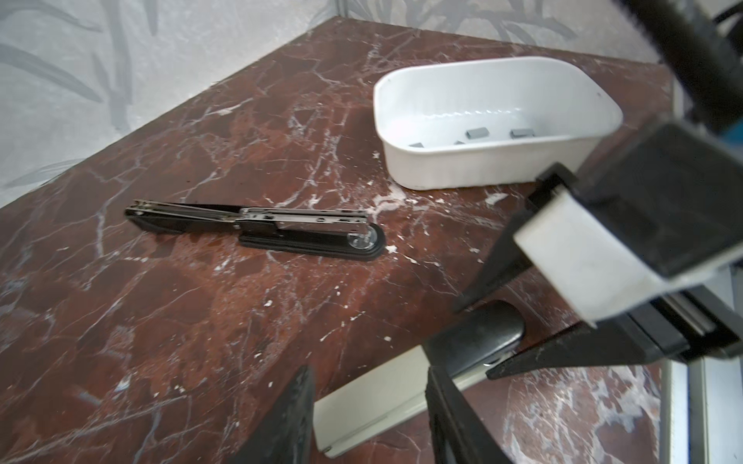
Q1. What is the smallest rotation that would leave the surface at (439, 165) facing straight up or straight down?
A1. 82 deg.

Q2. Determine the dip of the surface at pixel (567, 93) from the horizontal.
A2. 75 deg.

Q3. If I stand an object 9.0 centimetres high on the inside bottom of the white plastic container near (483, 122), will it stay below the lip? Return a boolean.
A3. False

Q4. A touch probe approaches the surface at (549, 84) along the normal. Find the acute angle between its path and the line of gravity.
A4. 71 deg.

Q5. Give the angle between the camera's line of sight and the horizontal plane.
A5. 53 deg.

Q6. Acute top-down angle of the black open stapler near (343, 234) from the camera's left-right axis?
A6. 9 deg.

